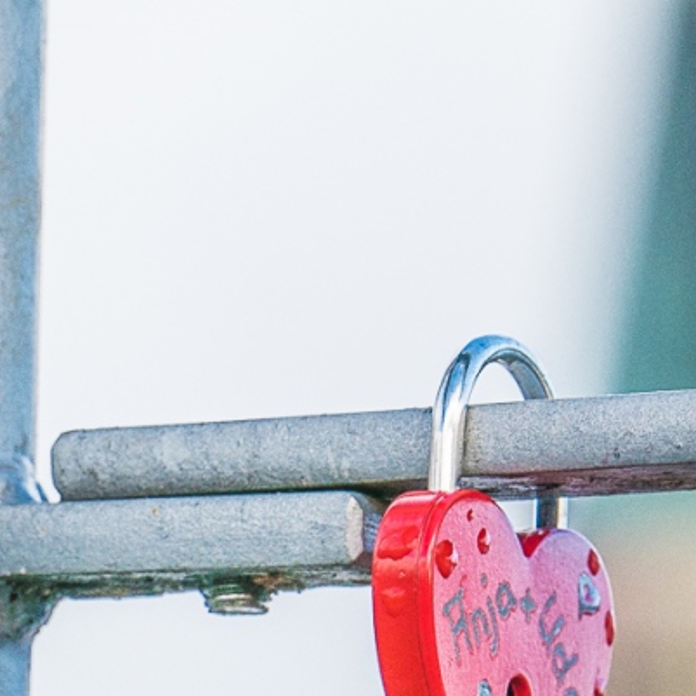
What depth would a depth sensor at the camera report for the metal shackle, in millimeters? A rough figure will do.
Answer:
450
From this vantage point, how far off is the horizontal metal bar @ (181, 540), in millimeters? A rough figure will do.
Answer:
459
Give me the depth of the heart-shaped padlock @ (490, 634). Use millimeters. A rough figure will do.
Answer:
465
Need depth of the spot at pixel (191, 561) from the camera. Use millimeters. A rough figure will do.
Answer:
458
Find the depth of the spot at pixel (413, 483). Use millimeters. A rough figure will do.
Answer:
453
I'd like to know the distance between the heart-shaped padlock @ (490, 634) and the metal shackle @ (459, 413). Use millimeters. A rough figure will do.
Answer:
34
